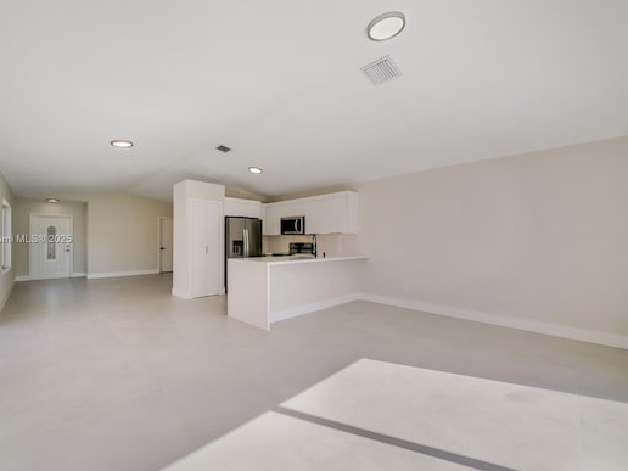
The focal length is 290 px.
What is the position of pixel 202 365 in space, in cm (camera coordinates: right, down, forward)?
(-104, 122, 268)

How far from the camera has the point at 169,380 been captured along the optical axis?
238 centimetres

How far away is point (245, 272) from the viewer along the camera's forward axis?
418 cm

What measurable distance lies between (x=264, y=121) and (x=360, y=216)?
9.13 feet

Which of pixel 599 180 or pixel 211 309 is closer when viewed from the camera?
pixel 599 180

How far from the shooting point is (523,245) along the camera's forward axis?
3.98 m

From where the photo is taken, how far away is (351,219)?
5781 millimetres

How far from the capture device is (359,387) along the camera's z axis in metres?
2.32

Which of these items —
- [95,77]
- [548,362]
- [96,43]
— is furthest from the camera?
[548,362]

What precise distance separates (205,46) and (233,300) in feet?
10.7

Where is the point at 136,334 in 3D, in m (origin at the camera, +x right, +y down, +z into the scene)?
(-2.19, 1.22, 3.54)

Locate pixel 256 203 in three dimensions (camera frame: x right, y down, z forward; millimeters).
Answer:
(-1432, -765, 7160)

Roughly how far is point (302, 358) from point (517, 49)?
10.4 ft

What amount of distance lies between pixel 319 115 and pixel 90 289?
263 inches

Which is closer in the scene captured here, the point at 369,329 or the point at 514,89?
the point at 514,89

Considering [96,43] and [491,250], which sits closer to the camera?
[96,43]

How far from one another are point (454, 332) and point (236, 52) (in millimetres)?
3887

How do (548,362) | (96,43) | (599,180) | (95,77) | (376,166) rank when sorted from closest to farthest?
(96,43), (95,77), (548,362), (599,180), (376,166)

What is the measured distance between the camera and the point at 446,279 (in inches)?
184

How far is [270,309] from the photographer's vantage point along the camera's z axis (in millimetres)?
4243

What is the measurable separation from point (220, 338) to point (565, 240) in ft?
14.2

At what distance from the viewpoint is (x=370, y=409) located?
6.60 ft

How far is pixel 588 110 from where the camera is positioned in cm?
303
